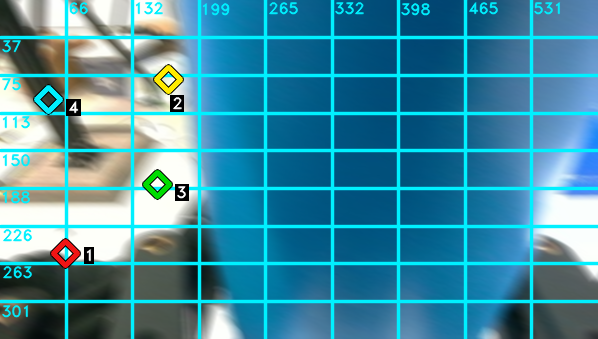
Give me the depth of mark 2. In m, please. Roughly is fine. Estimated at 2.1 m.
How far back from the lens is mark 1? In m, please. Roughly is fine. It's 1.1 m away.
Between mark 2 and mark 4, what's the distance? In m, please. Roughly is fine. Somewhere around 0.9 m.
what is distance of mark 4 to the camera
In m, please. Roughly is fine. Approximately 1.3 m.
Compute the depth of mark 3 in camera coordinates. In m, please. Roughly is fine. Mark 3 sits about 1.4 m away.
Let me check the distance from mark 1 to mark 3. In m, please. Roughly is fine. I'd say 0.4 m.
